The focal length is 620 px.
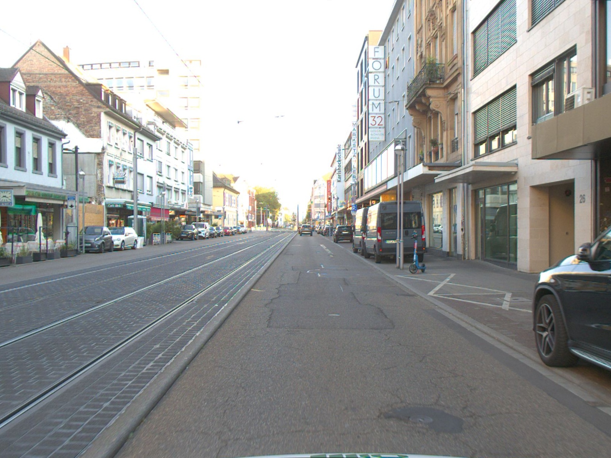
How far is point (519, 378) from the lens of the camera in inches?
248

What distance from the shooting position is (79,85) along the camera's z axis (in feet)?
166

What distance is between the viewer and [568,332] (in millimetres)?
6456

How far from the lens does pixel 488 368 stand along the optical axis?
6.72 m

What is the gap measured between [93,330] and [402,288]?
9.14 metres

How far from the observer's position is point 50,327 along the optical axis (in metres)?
8.89

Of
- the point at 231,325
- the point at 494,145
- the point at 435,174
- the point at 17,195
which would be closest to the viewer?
the point at 231,325

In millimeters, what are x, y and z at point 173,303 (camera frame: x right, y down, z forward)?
(-2435, 1316, 11516)

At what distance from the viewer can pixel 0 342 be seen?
791cm

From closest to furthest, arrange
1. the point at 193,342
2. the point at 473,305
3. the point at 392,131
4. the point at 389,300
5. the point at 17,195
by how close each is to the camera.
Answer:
the point at 193,342 → the point at 473,305 → the point at 389,300 → the point at 17,195 → the point at 392,131

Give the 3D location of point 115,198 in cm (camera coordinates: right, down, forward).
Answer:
(-1618, -247, 5310)

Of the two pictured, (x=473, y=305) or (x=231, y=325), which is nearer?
(x=231, y=325)

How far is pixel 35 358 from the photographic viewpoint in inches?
271

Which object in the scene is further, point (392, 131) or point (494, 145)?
point (392, 131)

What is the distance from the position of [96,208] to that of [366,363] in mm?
44745

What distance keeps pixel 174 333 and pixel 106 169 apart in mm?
45097

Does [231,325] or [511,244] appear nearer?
[231,325]

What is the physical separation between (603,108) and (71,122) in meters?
46.6

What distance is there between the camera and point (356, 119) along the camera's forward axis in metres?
78.4

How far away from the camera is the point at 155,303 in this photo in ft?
37.8

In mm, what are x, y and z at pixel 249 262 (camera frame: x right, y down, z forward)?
(-2232, 1261, 24582)

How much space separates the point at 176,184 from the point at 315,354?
75236 millimetres

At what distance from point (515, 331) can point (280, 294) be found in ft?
20.0
